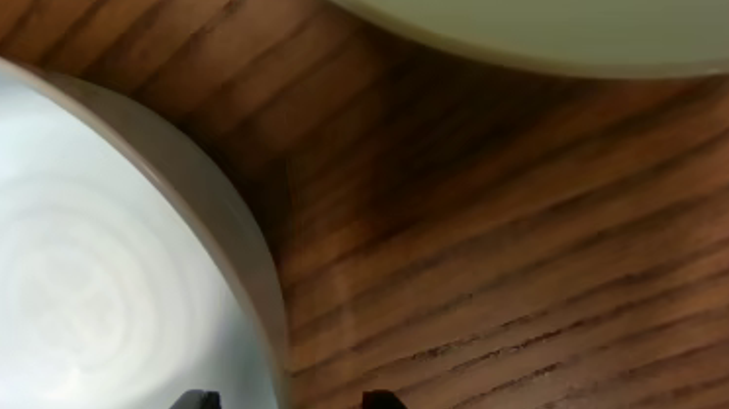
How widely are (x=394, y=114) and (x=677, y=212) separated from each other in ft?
0.170

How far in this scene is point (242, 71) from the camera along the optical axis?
11.8 cm

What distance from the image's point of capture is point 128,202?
12.1 centimetres

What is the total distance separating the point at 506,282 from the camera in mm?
125

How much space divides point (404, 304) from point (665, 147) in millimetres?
54

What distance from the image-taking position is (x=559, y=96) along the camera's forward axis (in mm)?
115

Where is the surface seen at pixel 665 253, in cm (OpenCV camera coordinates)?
(5.3, 0.9, 12.1)

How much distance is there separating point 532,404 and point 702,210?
0.048 meters

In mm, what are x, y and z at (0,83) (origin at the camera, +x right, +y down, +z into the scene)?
(-70, -23, 113)

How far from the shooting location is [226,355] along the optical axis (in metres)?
0.127

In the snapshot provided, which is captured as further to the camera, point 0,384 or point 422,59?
point 0,384

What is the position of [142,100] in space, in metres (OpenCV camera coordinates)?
(-0.044, -0.021, 0.121)

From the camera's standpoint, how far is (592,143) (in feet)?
0.383

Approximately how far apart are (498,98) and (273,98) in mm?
41

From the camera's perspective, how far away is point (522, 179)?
0.119 metres

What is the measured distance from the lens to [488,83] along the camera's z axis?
11.5 centimetres

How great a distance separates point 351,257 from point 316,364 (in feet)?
0.084

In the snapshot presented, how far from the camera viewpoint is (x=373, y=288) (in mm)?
128

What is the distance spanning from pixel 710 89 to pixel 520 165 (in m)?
0.032
